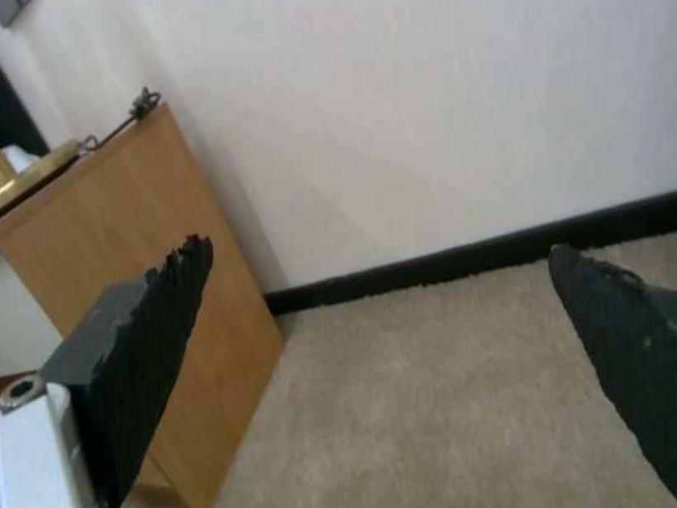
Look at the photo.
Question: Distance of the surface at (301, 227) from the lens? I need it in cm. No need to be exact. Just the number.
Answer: 85

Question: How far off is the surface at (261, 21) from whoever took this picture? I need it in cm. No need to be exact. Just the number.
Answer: 66

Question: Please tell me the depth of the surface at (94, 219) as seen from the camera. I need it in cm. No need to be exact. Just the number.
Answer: 59

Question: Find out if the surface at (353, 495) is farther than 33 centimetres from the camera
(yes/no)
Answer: Yes

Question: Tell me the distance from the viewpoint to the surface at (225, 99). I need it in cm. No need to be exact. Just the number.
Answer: 77

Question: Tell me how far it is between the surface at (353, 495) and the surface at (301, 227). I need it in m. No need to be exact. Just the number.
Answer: 0.42

